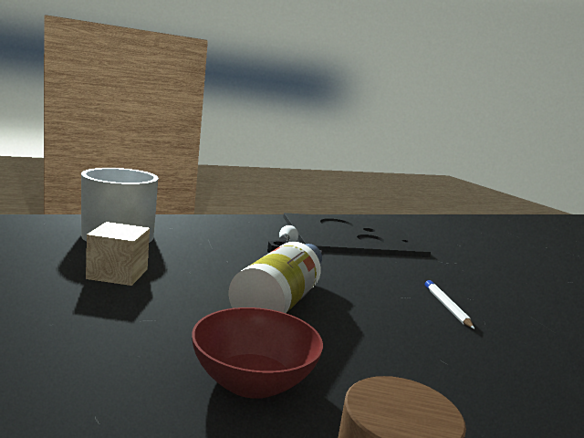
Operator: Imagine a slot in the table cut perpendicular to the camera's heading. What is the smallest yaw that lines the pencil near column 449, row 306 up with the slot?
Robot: About 81 deg.
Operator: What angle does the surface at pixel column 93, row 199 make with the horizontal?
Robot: About 89 deg.
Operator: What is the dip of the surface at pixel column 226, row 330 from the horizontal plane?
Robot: About 59 deg.
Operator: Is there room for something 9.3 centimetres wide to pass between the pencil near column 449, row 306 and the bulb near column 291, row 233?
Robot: Yes.
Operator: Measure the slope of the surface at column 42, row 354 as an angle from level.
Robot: About 0 deg.
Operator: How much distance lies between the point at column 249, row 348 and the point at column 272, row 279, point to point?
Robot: About 6.4 centimetres.
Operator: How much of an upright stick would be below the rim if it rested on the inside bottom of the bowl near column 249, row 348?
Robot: About 3.1 centimetres.
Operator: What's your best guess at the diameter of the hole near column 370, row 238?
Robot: About 4.1 centimetres.
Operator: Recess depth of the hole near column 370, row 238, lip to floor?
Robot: About 0.4 centimetres.
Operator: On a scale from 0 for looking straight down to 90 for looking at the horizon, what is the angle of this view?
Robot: About 75 deg.
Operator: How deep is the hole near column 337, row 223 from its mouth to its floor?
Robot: About 0.4 centimetres.
